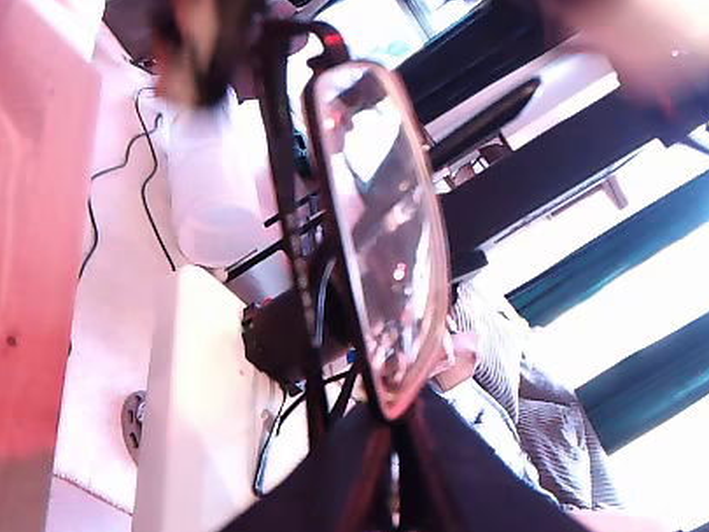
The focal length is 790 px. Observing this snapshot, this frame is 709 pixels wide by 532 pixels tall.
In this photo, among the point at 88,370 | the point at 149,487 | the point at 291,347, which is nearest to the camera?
the point at 149,487

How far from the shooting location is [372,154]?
11.3 centimetres

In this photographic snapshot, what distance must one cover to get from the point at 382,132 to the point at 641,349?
3.726 metres

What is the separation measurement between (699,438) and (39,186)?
3443mm

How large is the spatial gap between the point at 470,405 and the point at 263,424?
195.2 cm

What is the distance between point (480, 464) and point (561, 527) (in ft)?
0.054

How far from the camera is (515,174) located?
497 millimetres

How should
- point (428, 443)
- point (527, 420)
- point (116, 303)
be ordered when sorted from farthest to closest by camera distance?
point (527, 420)
point (116, 303)
point (428, 443)

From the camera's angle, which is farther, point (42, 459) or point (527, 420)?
point (527, 420)

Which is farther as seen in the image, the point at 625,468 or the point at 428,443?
the point at 625,468

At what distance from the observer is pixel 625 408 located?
11.531 ft

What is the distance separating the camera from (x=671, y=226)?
360.8cm

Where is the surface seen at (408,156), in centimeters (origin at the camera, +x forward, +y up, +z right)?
(11.7, 1.6, 0.8)

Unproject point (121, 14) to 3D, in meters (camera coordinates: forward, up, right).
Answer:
(2.717, 0.864, -0.799)

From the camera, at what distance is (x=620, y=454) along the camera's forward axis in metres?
3.504

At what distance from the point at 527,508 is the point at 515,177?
16.71 inches

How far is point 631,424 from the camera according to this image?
11.452ft

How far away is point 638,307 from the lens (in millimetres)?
3666

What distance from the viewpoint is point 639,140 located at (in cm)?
47.6

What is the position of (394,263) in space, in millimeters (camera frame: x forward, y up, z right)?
(113, 0, 6)

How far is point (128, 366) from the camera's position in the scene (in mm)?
1830

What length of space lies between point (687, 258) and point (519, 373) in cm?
100.0

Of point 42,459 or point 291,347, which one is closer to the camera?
point 42,459
